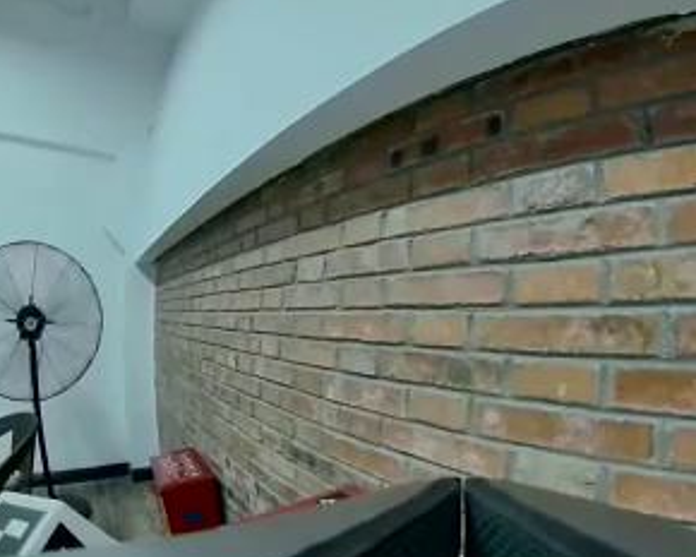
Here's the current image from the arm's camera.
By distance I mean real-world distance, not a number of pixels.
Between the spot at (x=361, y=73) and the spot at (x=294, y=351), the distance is 0.571 meters.
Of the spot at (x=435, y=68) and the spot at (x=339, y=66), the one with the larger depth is the spot at (x=339, y=66).
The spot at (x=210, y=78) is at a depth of 1.228 meters.
